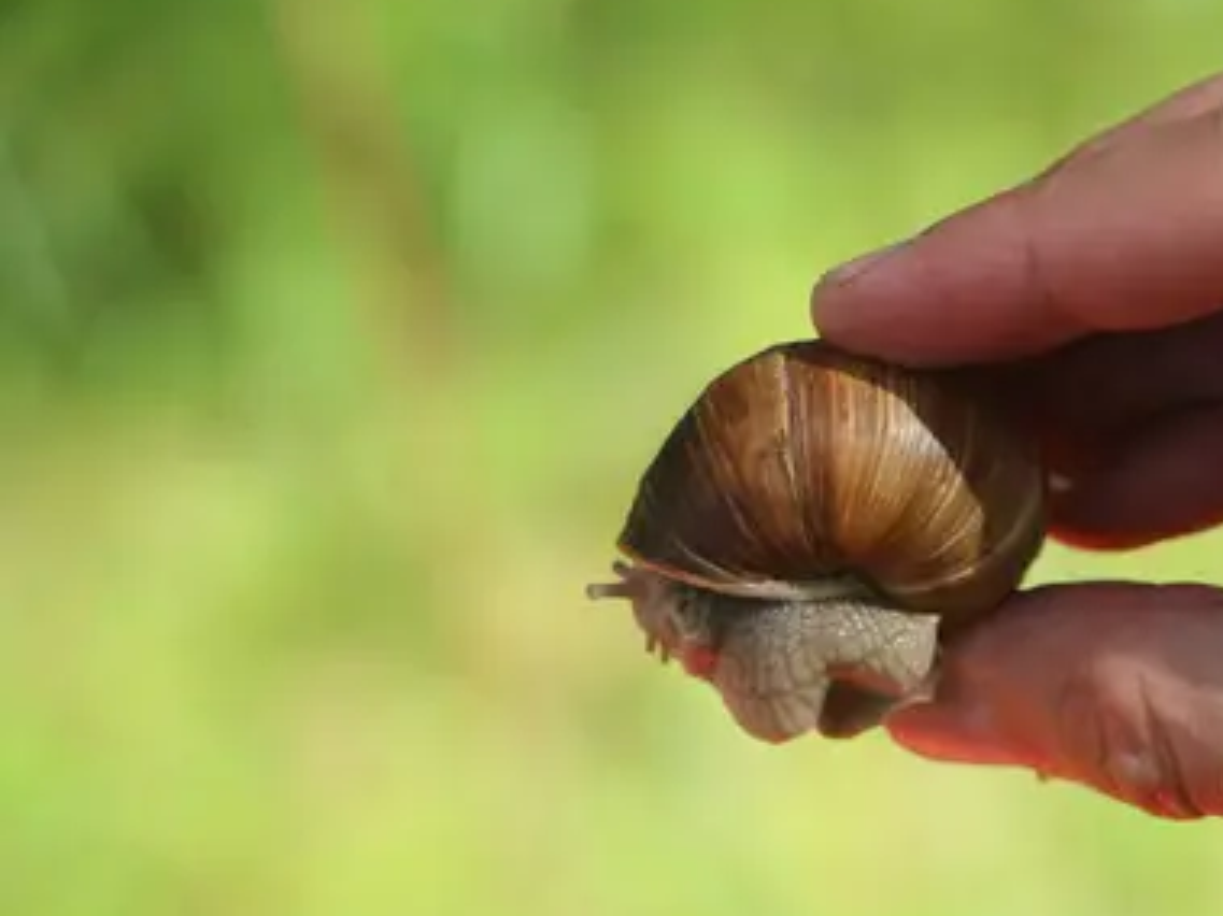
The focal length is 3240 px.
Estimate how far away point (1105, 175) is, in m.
0.299
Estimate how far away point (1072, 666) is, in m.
0.299
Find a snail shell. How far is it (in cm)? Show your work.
Pixel: (827, 537)
Opposite edges: (640, 627), (1021, 437)
Apparent size = √((1021 - 640)² + (627 - 437)²) = 426 px
Actual size ≈ 4.0 cm
Distance from the camera = focal length × actual size / apparent size = 3240 × 4.0 / 426 = 30.4 cm
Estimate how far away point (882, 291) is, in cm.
30.4
